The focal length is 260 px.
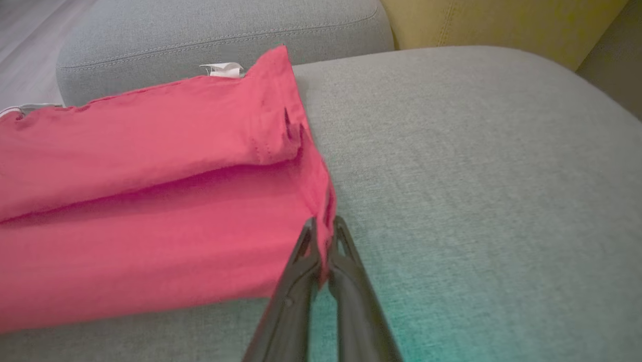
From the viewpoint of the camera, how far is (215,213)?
0.142 metres

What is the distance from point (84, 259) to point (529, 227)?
0.231m

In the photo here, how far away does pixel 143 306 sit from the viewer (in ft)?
0.364

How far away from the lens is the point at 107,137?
0.195m

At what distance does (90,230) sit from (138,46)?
1.166ft

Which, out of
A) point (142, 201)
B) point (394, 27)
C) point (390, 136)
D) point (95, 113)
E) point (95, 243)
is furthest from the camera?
point (394, 27)

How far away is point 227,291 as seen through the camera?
4.41 inches

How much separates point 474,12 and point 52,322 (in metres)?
0.489

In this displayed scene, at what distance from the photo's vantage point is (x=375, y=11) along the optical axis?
42.2 cm

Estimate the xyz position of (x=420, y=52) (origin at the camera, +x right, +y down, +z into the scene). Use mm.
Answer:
(105, -134, 279)

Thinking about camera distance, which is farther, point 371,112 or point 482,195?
point 371,112

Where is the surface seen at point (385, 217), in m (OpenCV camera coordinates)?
(0.035, 0.020, 0.137)

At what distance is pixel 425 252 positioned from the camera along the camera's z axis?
0.124 m

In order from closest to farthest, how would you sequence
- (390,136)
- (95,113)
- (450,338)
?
(450,338)
(390,136)
(95,113)

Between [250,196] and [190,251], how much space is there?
4.2 cm

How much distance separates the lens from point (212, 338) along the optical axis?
0.338 ft

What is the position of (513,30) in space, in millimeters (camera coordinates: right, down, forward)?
(262, -204, 356)

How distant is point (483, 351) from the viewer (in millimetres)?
98

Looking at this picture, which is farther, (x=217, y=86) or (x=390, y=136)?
(x=217, y=86)

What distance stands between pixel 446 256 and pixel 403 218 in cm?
2.8

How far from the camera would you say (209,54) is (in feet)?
1.266

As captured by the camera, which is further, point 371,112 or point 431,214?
point 371,112

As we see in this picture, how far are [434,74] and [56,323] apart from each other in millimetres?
301
